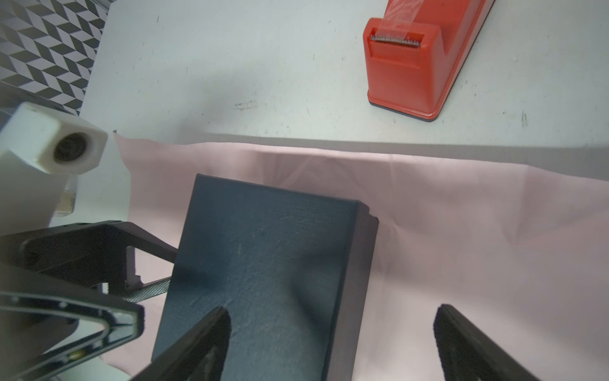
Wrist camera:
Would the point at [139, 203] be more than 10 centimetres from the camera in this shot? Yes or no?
Yes
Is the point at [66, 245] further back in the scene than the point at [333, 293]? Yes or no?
Yes
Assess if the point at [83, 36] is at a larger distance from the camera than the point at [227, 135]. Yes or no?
Yes
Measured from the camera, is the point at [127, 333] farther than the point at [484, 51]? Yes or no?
No
